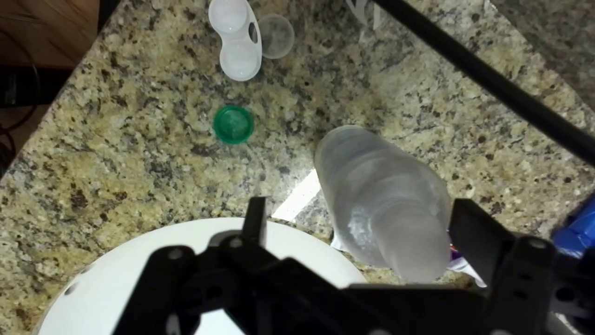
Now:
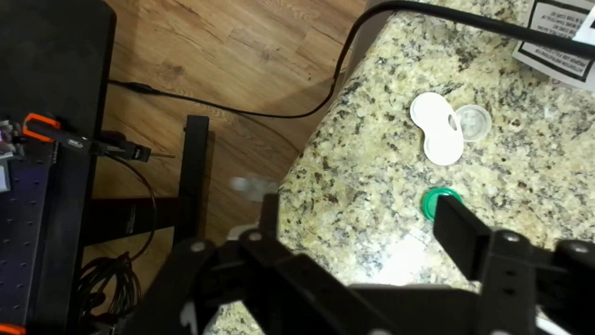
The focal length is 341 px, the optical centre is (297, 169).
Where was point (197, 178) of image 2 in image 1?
hidden
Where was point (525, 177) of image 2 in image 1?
[325, 105]
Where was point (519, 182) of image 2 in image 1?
[318, 110]
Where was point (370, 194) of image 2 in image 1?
[162, 102]
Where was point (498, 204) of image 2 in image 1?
[293, 130]
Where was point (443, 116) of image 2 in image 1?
[244, 24]
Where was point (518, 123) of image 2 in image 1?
[329, 44]
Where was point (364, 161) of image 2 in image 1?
[157, 64]
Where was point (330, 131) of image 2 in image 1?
[120, 22]
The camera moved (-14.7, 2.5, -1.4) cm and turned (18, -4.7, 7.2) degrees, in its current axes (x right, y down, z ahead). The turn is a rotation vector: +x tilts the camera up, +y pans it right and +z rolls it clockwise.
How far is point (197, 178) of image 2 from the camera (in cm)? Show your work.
Same point in image 1: hidden, so can't triangulate
Depth ~ 114.0 cm
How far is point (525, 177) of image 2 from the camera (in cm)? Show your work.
Same point in image 1: (325, 105)
Lens distortion: small
Corrected for the turn = (325, 105) rotated by (-18, 4.7, -7.2) degrees = (352, 208)
Shift in x = 352 - 525 = -173 px
Pixels from centre = 352 - 297 = 55 px
Depth = (focal length * move right - pixels from centre * move ahead) / shift = (341 * (-14.7) - 55 * (-1.4)) / (-173) = (-5012.7 - (-77)) / (-173) = -4935.7 / (-173) = 28.5 cm
